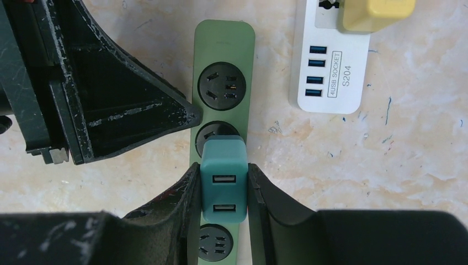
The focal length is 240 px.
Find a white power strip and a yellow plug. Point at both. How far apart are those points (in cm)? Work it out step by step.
White power strip: at (330, 49), depth ≈ 17.3 cm
Yellow plug: at (369, 15), depth ≈ 12.9 cm
Offset in the image plane ≈ 0.5 cm
Depth offset = 17.3 - 12.9 = 4.4 cm
Total distance = √(offset in the image plane² + depth offset²) = √(0.5² + 4.4²) = 4.4 cm
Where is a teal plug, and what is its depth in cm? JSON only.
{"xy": [224, 165], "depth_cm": 12.5}
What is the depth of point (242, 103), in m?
0.18
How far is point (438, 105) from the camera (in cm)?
20.7
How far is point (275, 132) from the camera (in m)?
0.22
